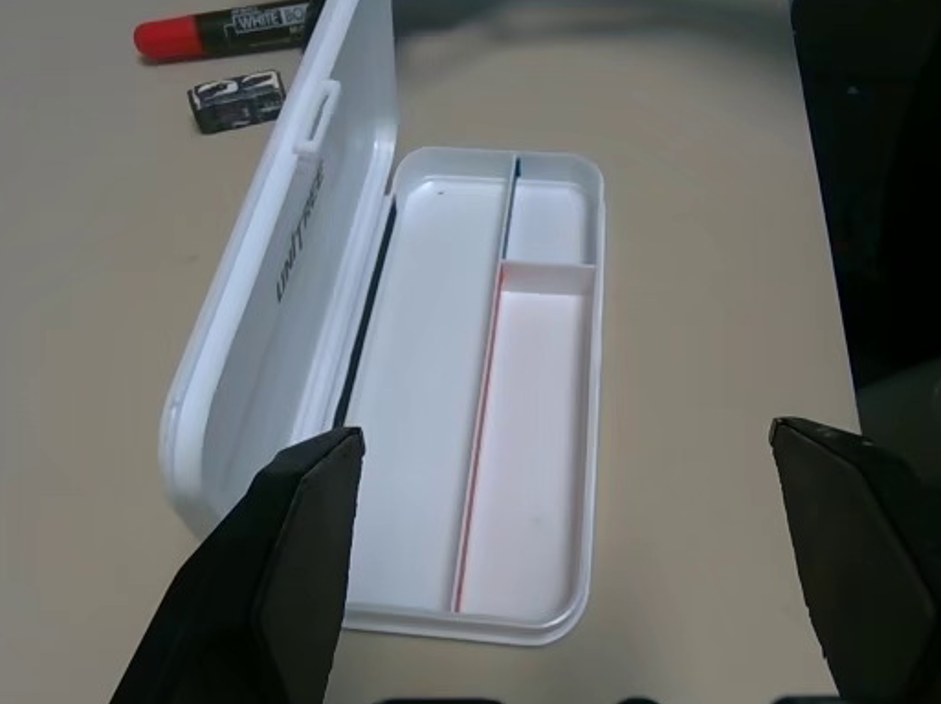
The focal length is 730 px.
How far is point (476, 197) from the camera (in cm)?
30.4
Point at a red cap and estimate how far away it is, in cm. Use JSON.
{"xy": [166, 41], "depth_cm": 35.3}
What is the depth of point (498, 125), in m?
0.337
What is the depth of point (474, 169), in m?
0.308
